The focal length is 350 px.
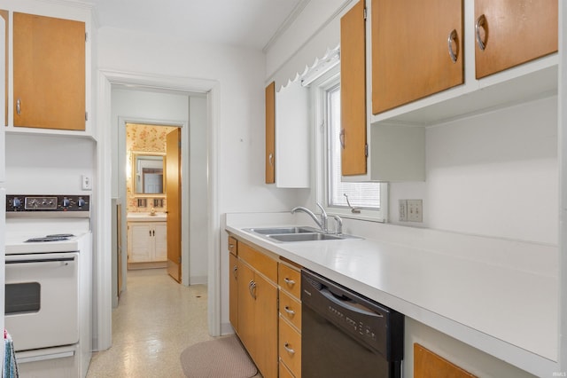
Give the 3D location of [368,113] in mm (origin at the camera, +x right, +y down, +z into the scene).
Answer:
(391, -346, 1617)

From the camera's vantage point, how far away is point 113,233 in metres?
3.54

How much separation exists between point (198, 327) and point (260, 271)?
4.46 feet

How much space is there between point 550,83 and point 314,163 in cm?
189

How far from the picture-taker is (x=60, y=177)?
2.58 metres

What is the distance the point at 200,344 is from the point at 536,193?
2.46 m

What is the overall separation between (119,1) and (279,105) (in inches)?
51.4

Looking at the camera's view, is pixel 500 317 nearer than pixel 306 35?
Yes

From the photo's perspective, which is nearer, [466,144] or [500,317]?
[500,317]

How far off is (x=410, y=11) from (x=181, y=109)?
3657mm

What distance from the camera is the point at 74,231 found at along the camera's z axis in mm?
2576

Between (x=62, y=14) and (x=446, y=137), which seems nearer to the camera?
(x=446, y=137)

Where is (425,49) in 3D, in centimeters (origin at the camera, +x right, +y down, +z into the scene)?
(50, -49, 124)

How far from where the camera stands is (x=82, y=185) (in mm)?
2631

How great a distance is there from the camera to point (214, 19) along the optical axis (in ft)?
8.39

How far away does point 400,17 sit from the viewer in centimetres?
137

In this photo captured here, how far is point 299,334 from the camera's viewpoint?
1.57m

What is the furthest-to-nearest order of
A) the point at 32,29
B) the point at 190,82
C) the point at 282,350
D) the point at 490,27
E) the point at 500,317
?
1. the point at 190,82
2. the point at 32,29
3. the point at 282,350
4. the point at 490,27
5. the point at 500,317

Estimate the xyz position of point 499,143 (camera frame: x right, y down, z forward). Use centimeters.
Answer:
(81, -17, 133)

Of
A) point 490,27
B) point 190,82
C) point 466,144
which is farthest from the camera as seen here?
point 190,82

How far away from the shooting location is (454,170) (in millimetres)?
1534

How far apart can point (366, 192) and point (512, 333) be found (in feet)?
5.36

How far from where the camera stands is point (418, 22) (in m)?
1.27
